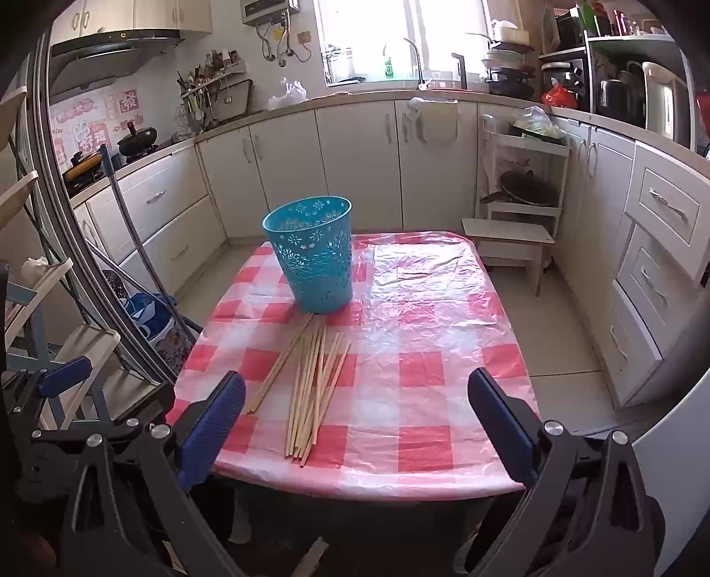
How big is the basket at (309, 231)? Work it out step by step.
Physical size ≈ 19.0 cm
Edge pixels: (306, 198), (307, 311)
Size in pixels = sqrt((307 - 306)^2 + (311 - 198)^2) = 113 px
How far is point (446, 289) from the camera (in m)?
0.450
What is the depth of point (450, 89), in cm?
113.1
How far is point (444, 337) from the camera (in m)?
0.372
